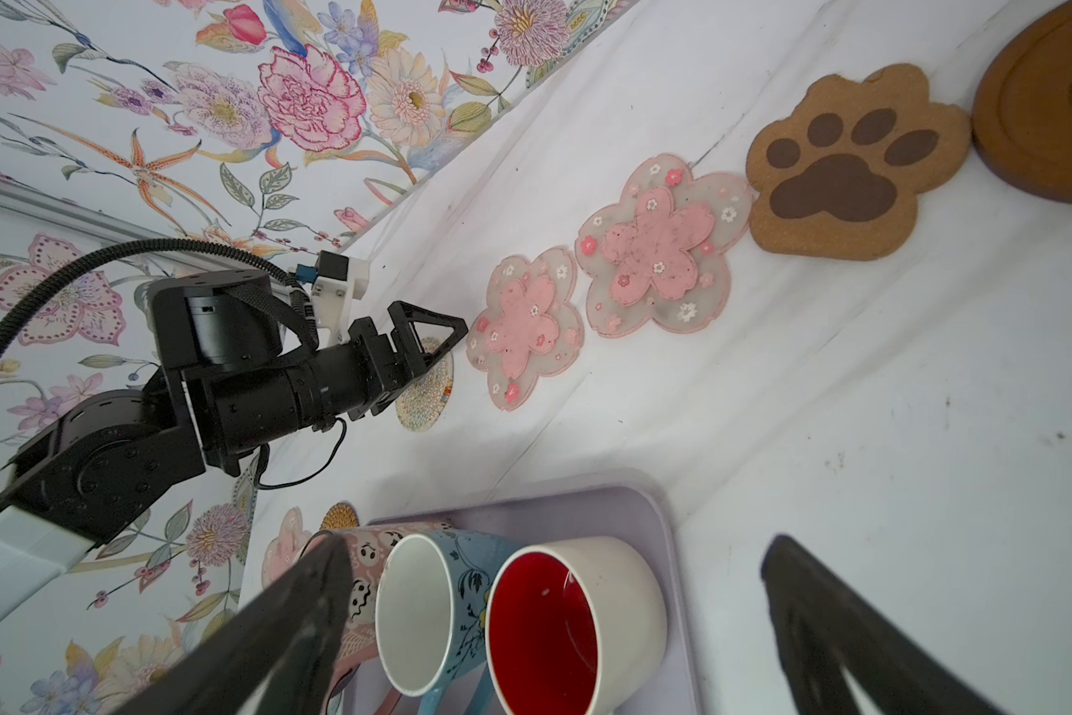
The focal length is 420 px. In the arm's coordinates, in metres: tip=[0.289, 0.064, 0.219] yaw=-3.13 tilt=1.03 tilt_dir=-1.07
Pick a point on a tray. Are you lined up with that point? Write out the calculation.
Tray: pixel (615, 511)
Going straight down, the gripper lands at: (767, 524)
Offset right in the picture ≈ -0.098 m
Offset up in the picture ≈ 0.007 m
Picture right, in the arm's axes = (cos(yaw), sin(yaw)) = (cos(-3.13), sin(-3.13)) = (-1.000, -0.012)
Picture up, in the arm's axes = (-sin(yaw), cos(yaw)) = (0.012, -1.000)
Move = offset right · picture right + offset up · picture up = -0.098 · (-1.000, -0.012) + 0.007 · (0.012, -1.000) = (0.098, -0.006) m
New position = tip + move = (0.289, 0.064) + (0.098, -0.006) = (0.387, 0.058) m
Distance to move = √(0.098² + (-0.006)²) = 0.098 m
Lined up (within 0.02 m)? 0.098 ≥ 0.02, so no
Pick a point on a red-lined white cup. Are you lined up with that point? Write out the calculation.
Red-lined white cup: pixel (574, 617)
Going straight down, the gripper lands at: (767, 524)
Offset right in the picture ≈ -0.133 m
Offset up in the picture ≈ -0.057 m
Picture right, in the arm's axes = (cos(yaw), sin(yaw)) = (cos(-3.13), sin(-3.13)) = (-1.000, -0.012)
Picture up, in the arm's axes = (-sin(yaw), cos(yaw)) = (0.012, -1.000)
Move = offset right · picture right + offset up · picture up = -0.133 · (-1.000, -0.012) + (-0.057) · (0.012, -1.000) = (0.132, 0.059) m
New position = tip + move = (0.289, 0.064) + (0.132, 0.059) = (0.421, 0.123) m
Distance to move = √(0.132² + 0.059²) = 0.145 m
Lined up (within 0.02 m)? 0.145 ≥ 0.02, so no
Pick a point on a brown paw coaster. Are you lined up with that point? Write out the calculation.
Brown paw coaster: pixel (865, 147)
Going straight down, the gripper lands at: (767, 524)
Offset right in the picture ≈ 0.097 m
Offset up in the picture ≈ 0.202 m
Picture right, in the arm's axes = (cos(yaw), sin(yaw)) = (cos(-3.13), sin(-3.13)) = (-1.000, -0.012)
Picture up, in the arm's axes = (-sin(yaw), cos(yaw)) = (0.012, -1.000)
Move = offset right · picture right + offset up · picture up = 0.097 · (-1.000, -0.012) + 0.202 · (0.012, -1.000) = (-0.095, -0.203) m
New position = tip + move = (0.289, 0.064) + (-0.095, -0.203) = (0.194, -0.139) m
Distance to move = √((-0.095)² + (-0.203)²) = 0.224 m
Lined up (within 0.02 m)? 0.224 ≥ 0.02, so no
